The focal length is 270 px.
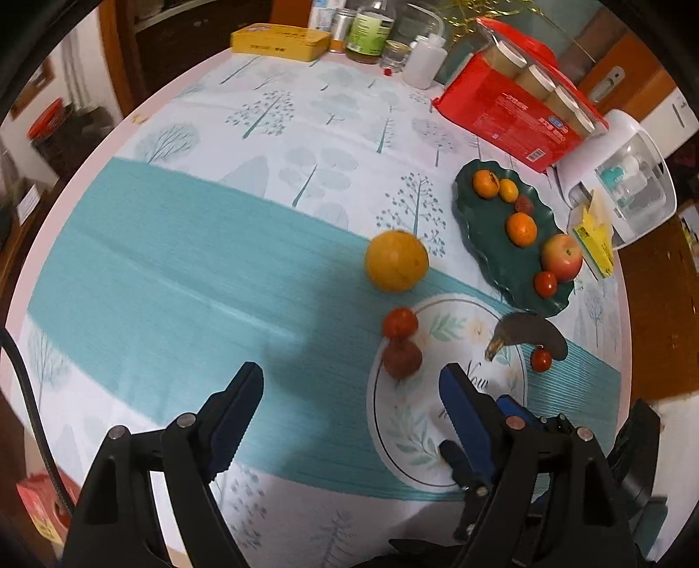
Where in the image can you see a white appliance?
(628,183)

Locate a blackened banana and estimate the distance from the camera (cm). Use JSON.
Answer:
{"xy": [532, 334], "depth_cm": 24.8}

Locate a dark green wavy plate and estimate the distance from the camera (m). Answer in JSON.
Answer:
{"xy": [480, 236], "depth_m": 0.294}

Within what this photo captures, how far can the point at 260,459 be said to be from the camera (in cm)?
17.6

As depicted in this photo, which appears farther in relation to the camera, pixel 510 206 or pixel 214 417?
pixel 510 206

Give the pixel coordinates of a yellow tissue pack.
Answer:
(596, 240)

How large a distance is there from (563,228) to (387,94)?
16.26 inches

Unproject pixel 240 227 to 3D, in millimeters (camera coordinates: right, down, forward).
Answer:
(-99, -63, 229)

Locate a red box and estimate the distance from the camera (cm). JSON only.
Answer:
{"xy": [507, 118], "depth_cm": 32.5}

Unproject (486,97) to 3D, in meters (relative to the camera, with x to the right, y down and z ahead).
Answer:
(0.223, -0.321, 0.302)

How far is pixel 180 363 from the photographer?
0.599 ft

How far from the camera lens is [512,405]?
0.183m

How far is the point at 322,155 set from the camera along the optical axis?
0.917 ft

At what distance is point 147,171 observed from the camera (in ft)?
0.723

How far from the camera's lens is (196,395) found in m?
0.179

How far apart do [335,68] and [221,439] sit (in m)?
0.549

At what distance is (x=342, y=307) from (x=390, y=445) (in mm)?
128

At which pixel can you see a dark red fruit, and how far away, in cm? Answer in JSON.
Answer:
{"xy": [402, 358], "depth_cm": 20.7}

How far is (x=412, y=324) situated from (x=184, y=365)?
7.56 inches

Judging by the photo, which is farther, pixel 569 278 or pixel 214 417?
pixel 569 278

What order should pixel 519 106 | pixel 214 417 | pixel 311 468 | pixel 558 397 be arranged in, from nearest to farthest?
pixel 214 417 < pixel 311 468 < pixel 558 397 < pixel 519 106

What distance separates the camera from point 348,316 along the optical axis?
0.756 feet

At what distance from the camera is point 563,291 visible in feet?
0.981
